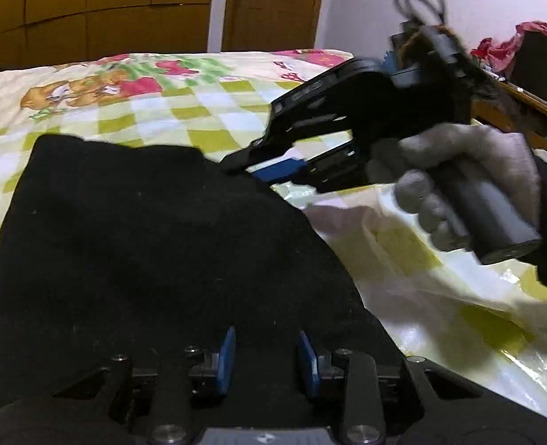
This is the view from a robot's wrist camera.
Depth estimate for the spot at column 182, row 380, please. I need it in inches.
~3.1in

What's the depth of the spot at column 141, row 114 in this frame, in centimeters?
~44.7cm

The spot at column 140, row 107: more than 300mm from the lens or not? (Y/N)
Y

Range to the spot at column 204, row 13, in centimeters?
~184.7cm

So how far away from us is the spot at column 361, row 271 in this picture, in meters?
~0.240m

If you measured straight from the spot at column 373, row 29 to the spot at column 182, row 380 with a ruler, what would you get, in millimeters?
~2732mm

